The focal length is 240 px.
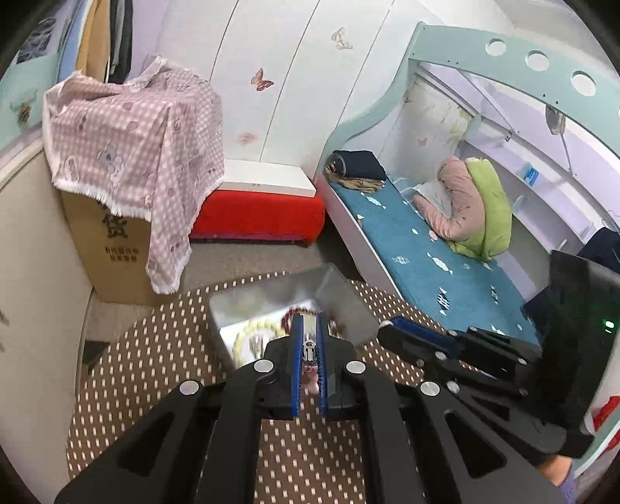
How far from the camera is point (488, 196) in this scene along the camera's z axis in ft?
3.743

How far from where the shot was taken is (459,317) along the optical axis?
826 millimetres

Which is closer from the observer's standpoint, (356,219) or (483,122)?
(356,219)

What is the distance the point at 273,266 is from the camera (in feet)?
4.369

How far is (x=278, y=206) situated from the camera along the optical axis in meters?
1.241

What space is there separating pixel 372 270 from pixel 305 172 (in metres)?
0.861

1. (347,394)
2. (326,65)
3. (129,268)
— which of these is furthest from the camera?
(326,65)

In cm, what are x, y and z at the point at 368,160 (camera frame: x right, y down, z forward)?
(35.7, -55.7, 136.3)

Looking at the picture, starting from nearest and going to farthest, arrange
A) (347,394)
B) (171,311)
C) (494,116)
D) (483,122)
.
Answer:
(347,394), (171,311), (494,116), (483,122)

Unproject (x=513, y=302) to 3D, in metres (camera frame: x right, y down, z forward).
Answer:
(1.286, 0.304, 1.085)

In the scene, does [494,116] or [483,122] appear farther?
[483,122]

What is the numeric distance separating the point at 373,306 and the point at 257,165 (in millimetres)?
1240

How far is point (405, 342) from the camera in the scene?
0.465 feet

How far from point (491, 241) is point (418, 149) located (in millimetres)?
899

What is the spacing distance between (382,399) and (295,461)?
178mm

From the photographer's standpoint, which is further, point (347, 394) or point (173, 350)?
point (173, 350)

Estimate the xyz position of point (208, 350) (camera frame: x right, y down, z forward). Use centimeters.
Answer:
(-10.5, 10.0, 21.7)

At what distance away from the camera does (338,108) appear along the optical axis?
128.2 cm

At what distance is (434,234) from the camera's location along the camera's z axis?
1.324m

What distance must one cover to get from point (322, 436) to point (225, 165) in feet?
4.393

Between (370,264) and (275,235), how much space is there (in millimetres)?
589

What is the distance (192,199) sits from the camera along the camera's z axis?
0.780 m

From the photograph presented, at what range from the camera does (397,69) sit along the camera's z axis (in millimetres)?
1133
